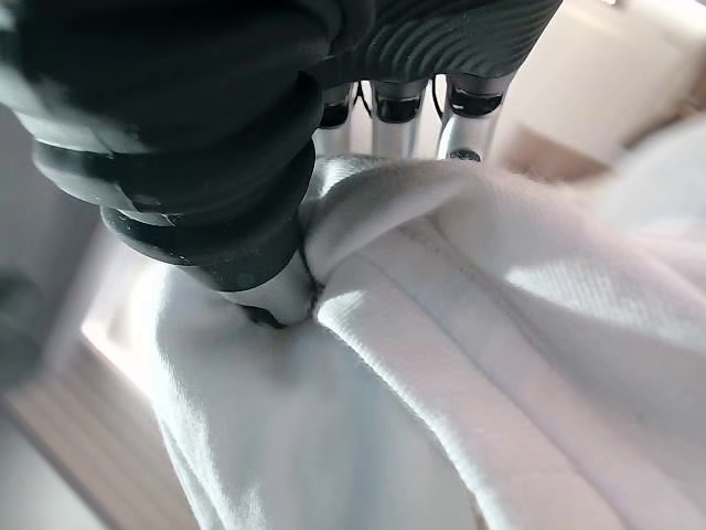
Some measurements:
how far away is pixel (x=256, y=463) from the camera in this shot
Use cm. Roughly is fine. Close to 8 cm.
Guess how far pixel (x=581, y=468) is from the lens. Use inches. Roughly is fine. Looks like 3 in.
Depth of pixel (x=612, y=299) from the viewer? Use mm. Somewhere near 68 mm.
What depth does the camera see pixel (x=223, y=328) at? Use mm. 85 mm from the camera.
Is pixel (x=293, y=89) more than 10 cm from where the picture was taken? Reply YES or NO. NO
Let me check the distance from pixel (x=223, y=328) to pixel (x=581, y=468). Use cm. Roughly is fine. Looks like 8 cm.
